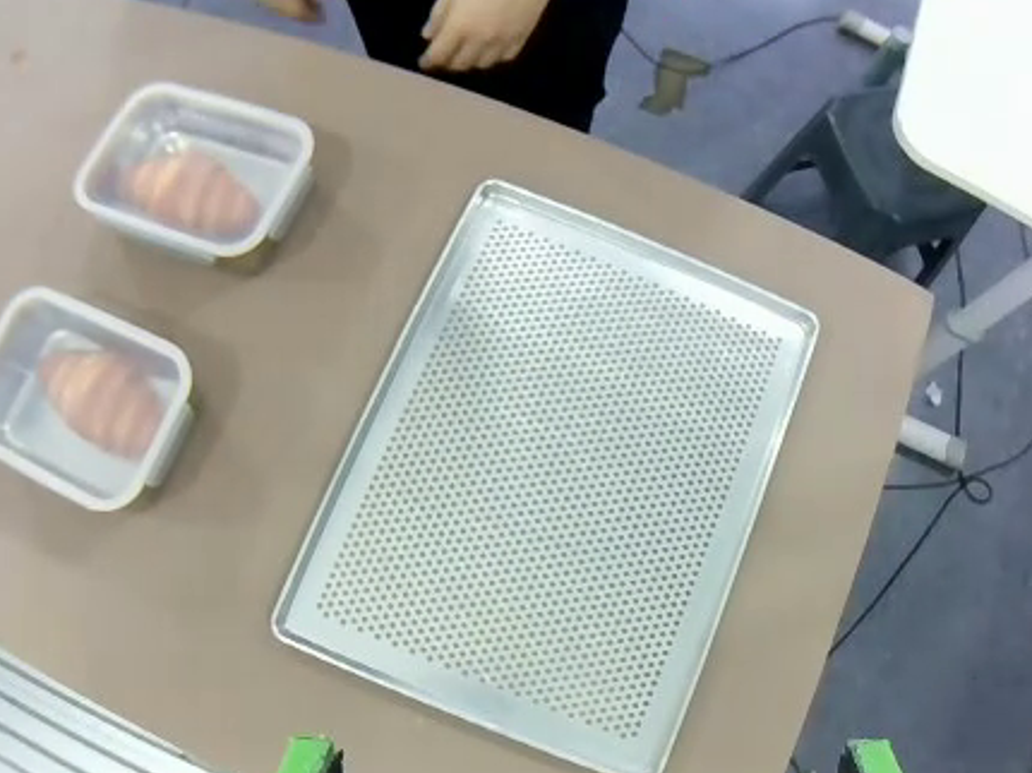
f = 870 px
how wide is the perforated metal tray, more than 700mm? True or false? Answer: False
